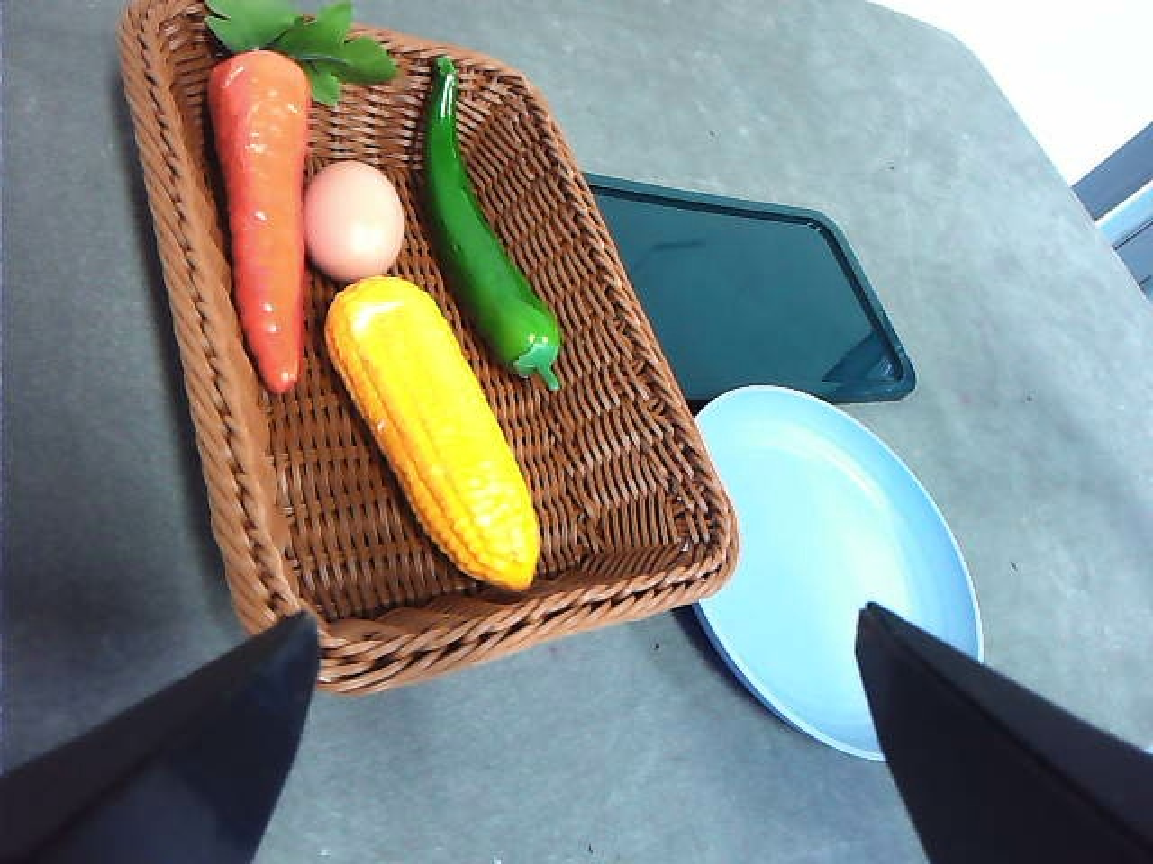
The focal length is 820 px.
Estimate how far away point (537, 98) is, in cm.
42.8
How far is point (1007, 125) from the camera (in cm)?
100.6
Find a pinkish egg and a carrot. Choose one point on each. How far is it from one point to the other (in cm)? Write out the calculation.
Pinkish egg: pixel (355, 216), depth ≈ 34.5 cm
Carrot: pixel (262, 200), depth ≈ 32.3 cm
Offset across the image ≈ 3.0 cm
Depth offset = 34.5 - 32.3 = 2.2 cm
Total distance = √(offset across the image² + depth offset²) = √(3.0² + 2.2²) = 3.7 cm
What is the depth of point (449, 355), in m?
0.320
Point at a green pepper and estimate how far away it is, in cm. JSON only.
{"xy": [481, 261], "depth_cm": 38.4}
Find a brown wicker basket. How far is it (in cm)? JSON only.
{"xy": [622, 542], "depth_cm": 35.8}
